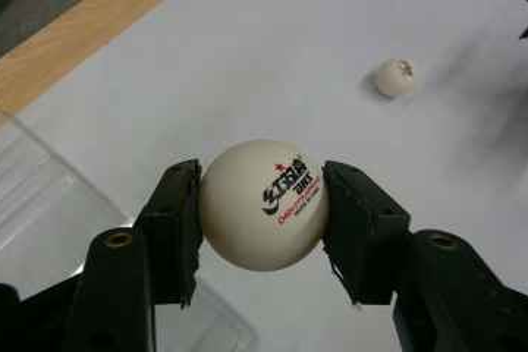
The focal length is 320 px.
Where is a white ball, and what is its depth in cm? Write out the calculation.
Position in the image: (396, 77)
Endpoints: (396, 59), (396, 96)
Apparent size = 96 - 59 = 37 px
Real size ≈ 3.7 cm
Depth = focal length × real size / apparent size = 320 × 3.7 / 37 = 32.0 cm
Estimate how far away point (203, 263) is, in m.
0.280
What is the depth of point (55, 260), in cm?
27.6
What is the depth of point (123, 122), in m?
0.328
